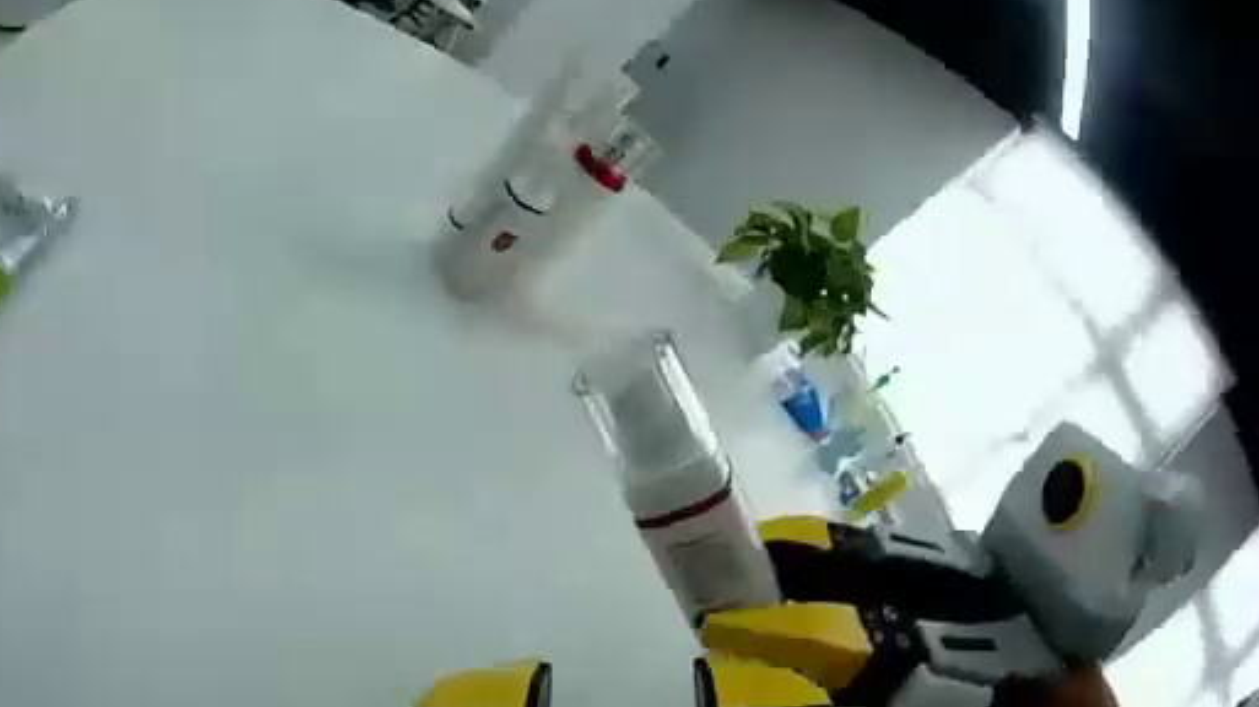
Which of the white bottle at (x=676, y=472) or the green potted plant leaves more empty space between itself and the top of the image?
the white bottle
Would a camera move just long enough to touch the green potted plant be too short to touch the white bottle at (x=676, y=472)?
no
